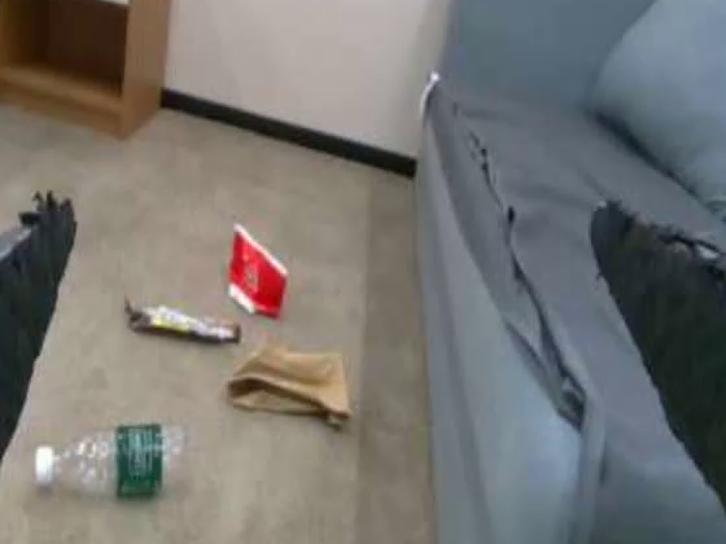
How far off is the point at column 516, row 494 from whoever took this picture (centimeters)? 55.1 cm
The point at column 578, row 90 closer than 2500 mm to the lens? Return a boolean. true
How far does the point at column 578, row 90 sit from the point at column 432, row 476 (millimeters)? 1059 mm
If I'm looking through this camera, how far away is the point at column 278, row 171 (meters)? 1.748 m
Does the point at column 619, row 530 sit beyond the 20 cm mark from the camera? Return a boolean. true
